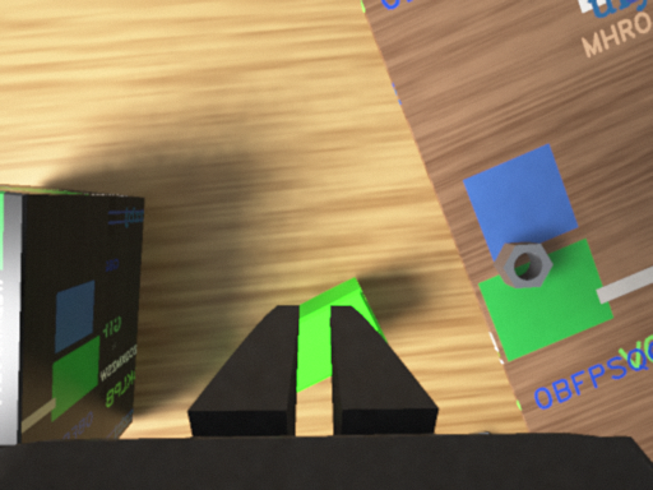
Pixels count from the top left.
sensor-to-nut @ <533, 269> distance ... 0.17 m
camera range to the box @ <68, 311> ... 0.13 m
the spot at pixel <46, 138> vs the spot at pixel <106, 264> closest ... the spot at pixel <106, 264>
camera depth of the spot at pixel <156, 96> ... 0.17 m
line length the nut @ <533, 269> to the box @ <68, 311> ... 0.19 m
